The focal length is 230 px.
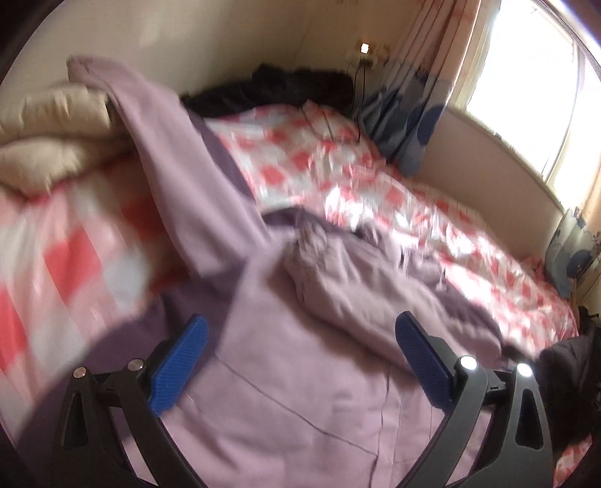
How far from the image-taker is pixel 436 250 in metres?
0.560

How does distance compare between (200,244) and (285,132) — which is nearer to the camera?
(200,244)

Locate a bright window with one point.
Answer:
(526, 86)

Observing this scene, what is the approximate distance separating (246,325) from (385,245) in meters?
0.296

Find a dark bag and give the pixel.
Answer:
[567, 368]

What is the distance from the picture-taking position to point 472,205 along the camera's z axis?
32.76 inches

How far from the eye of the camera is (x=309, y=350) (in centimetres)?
22.2

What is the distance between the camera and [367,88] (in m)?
0.750

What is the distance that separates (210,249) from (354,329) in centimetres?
18.4

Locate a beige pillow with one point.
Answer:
(49, 131)

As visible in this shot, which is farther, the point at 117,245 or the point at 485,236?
the point at 485,236

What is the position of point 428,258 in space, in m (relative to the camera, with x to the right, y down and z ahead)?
(0.267, 0.014, 0.435)

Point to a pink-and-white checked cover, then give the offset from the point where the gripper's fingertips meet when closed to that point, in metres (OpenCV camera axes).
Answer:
[338,169], offset (0.103, -0.266, 0.486)

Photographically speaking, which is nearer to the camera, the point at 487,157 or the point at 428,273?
the point at 428,273

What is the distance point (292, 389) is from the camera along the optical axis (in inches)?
7.61

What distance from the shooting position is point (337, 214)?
520 millimetres

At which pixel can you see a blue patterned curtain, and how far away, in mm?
[409,113], 696 mm

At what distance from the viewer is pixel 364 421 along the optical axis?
189 millimetres

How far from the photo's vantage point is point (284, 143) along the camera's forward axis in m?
0.581

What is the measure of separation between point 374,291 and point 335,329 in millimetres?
82

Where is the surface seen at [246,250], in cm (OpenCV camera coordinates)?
(-6.7, -0.1, 27.2)

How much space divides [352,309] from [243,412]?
163 millimetres
